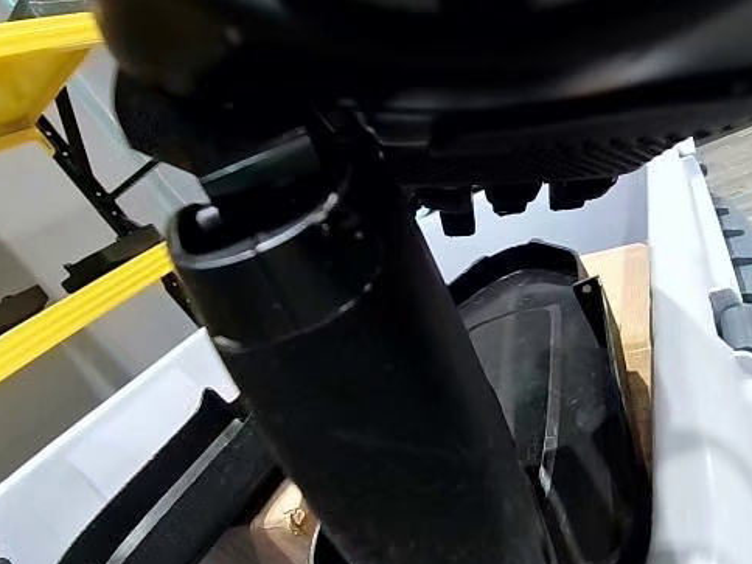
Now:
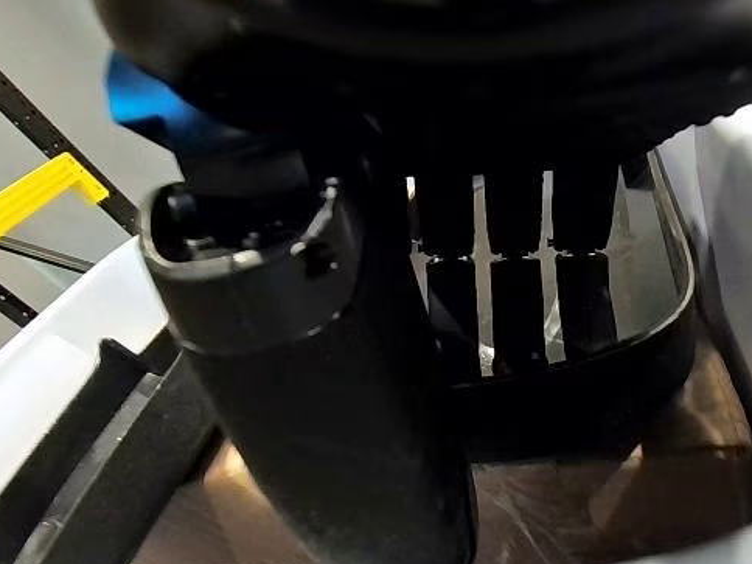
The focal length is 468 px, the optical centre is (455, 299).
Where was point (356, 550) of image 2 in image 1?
on the gripper
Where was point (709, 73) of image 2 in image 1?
on the gripper
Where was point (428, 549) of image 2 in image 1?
on the gripper
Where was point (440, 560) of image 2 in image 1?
on the gripper
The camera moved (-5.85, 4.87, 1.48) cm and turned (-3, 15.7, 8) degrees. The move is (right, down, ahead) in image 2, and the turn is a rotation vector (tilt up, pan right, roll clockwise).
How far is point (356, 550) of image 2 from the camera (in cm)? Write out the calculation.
Match in image 1: it moves with the camera, so can't triangulate
Depth by eye ≈ 8.5 cm
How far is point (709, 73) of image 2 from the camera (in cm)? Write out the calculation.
Match in image 1: it moves with the camera, so can't triangulate
Depth by eye ≈ 5.0 cm
